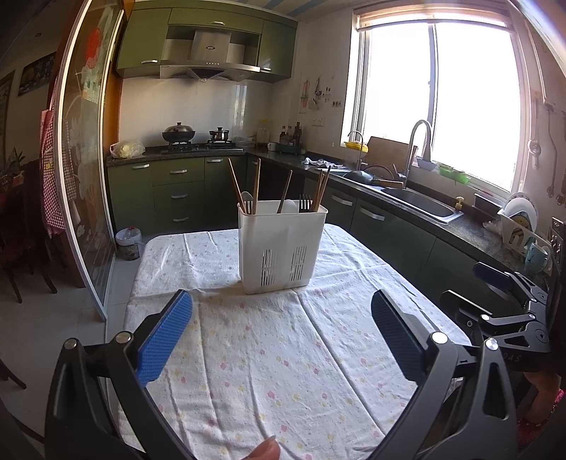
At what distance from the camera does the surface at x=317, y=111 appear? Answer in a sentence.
The distance between the lens and the surface at x=317, y=111 is 1.79 m.
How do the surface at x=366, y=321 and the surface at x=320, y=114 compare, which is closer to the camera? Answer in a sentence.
Looking at the surface at x=366, y=321 and the surface at x=320, y=114, what sits nearer the lens is the surface at x=366, y=321.
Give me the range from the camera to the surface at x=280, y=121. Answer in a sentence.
The estimated depth of the surface at x=280, y=121 from the camera is 2.19 m.
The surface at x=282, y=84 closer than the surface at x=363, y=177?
No
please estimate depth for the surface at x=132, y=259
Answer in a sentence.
Measured from the camera, the surface at x=132, y=259 is 1.50 m away.
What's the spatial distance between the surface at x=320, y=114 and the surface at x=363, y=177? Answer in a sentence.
The actual distance between the surface at x=320, y=114 and the surface at x=363, y=177 is close to 1.01 m.
